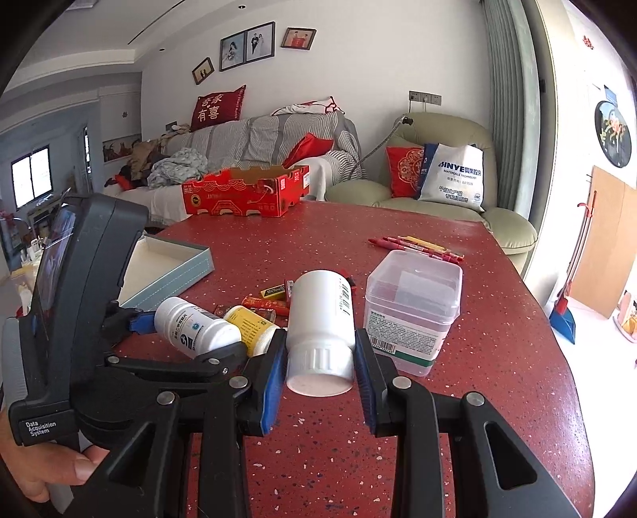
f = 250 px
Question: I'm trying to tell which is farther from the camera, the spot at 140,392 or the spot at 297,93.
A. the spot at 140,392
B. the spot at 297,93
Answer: B

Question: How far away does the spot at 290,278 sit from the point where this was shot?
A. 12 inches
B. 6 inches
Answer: A

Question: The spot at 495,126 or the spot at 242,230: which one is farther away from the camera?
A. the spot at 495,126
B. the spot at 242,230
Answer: A

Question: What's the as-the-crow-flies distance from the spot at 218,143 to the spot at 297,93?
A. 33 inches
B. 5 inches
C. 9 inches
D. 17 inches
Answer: A

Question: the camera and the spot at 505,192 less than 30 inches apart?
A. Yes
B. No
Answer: B

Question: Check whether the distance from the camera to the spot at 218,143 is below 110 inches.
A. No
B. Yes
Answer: B

